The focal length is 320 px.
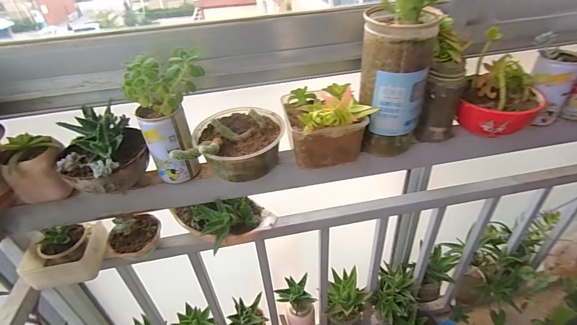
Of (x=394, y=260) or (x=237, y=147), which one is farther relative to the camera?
(x=394, y=260)

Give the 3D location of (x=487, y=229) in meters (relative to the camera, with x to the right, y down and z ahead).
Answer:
(0.569, 0.192, 0.904)

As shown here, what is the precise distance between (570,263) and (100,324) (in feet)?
4.01

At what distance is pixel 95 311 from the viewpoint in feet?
2.47

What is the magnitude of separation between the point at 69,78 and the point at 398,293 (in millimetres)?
850

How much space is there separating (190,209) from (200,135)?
0.17 metres

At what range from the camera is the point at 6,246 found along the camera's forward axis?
1.750 ft

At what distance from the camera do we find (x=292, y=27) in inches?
37.73

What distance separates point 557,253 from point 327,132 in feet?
2.91

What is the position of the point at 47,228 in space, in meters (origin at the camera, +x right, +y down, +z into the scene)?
(-0.401, 0.109, 0.543)

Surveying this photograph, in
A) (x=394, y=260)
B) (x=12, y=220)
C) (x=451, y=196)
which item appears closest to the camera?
(x=12, y=220)

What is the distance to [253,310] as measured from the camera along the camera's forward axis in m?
0.83

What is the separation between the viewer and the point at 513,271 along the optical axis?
832 mm

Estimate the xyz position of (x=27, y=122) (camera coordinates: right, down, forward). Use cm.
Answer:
(-40.5, -6.2, 50.6)

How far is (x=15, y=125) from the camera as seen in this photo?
48.5cm

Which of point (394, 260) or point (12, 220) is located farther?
point (394, 260)

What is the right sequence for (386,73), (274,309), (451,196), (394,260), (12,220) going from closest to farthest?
(386,73) < (12,220) < (451,196) < (274,309) < (394,260)

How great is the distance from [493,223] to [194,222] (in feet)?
2.73

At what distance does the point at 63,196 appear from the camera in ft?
1.61

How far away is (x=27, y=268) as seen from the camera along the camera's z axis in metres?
0.55

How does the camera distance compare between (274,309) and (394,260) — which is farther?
(394,260)

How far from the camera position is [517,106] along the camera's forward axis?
1.730 ft

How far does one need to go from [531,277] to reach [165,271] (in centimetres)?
100.0
